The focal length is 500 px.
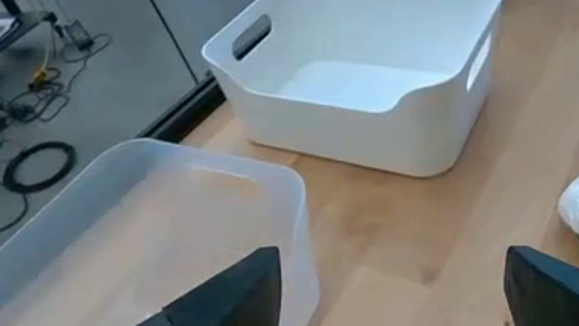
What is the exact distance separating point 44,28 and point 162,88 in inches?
50.36

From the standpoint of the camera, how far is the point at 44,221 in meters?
0.282

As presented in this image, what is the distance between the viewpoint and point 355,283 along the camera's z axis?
11.45 inches

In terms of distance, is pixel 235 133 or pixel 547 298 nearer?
pixel 547 298

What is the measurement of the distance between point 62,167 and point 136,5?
1451mm

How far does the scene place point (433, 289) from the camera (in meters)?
0.273

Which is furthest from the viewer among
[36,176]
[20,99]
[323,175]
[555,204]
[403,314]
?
[20,99]

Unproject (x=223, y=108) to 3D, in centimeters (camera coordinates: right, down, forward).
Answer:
(-5.9, -4.9, 46.9)

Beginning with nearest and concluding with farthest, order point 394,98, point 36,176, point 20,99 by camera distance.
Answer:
point 394,98
point 36,176
point 20,99

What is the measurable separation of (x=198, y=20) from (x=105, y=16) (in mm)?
673

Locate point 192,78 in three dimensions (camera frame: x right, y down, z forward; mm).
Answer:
(-422, -372, 2301)

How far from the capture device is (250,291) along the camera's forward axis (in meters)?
0.084

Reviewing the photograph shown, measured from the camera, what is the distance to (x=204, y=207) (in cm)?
32.9

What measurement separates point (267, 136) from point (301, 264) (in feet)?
0.520

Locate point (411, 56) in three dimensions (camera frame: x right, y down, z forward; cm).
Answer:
(10.5, -9.1, 42.5)

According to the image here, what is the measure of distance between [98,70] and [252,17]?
7.712 ft

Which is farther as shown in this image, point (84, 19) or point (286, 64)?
point (84, 19)

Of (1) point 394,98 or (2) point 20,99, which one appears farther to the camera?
(2) point 20,99

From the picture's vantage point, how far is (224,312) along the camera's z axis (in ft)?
0.246

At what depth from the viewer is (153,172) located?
31.6 cm

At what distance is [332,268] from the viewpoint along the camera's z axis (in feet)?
0.996

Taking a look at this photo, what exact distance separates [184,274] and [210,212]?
0.044 m

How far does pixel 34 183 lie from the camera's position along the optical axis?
77.57 inches
